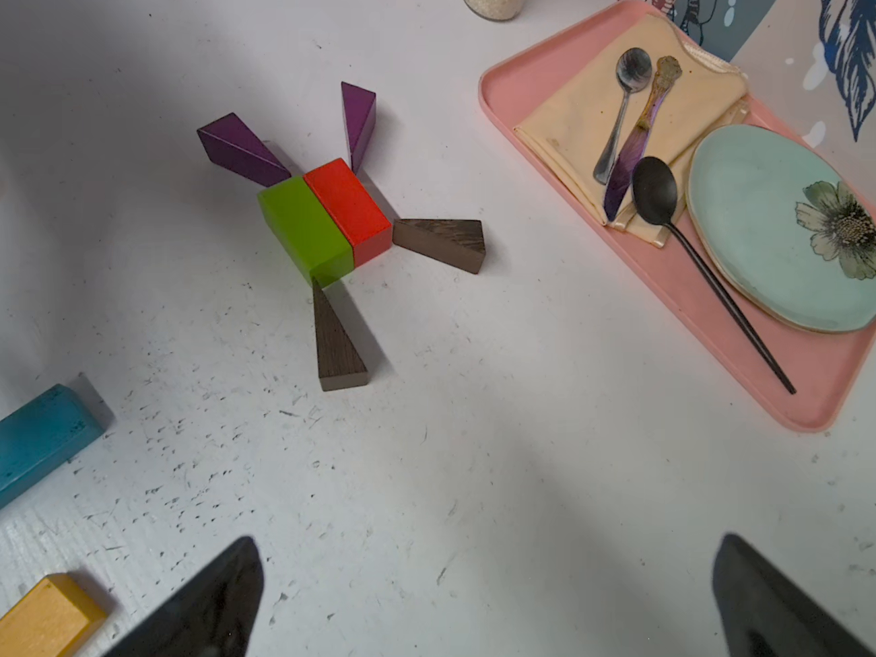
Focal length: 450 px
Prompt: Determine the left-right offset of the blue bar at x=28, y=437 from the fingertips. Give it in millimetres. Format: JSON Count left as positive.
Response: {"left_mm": 224}

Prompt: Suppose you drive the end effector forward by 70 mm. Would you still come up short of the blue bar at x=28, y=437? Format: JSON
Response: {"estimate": true}

